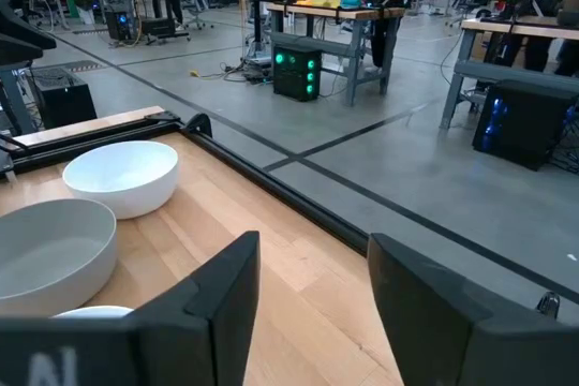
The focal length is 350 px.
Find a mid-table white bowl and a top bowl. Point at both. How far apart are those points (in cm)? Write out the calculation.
Mid-table white bowl: pixel (28, 267), depth ≈ 39.9 cm
Top bowl: pixel (123, 175), depth ≈ 55.8 cm
Offset across the image ≈ 12.2 cm
Depth offset = 55.8 - 39.9 = 15.9 cm
Straight-line distance = √(offset across the image² + depth offset²) = √(12.2² + 15.9²) = 20.0 cm
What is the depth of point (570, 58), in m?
2.409
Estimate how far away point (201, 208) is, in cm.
50.6
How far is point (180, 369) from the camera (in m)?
0.048
